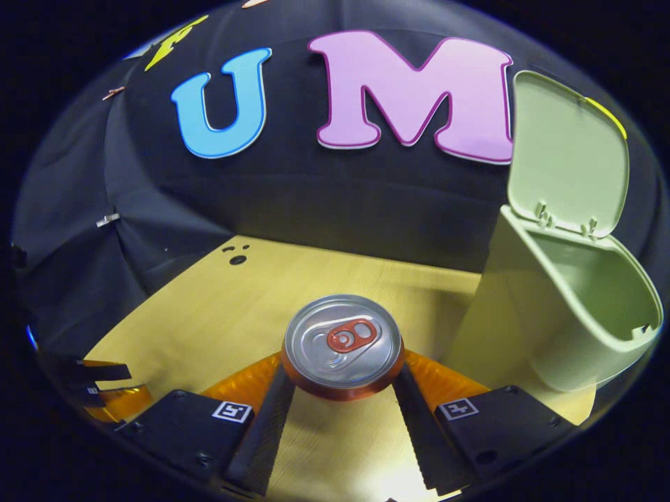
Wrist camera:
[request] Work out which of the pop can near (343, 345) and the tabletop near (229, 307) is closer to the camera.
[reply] the pop can
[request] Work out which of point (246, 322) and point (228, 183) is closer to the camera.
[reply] point (246, 322)
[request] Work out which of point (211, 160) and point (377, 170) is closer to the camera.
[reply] point (377, 170)
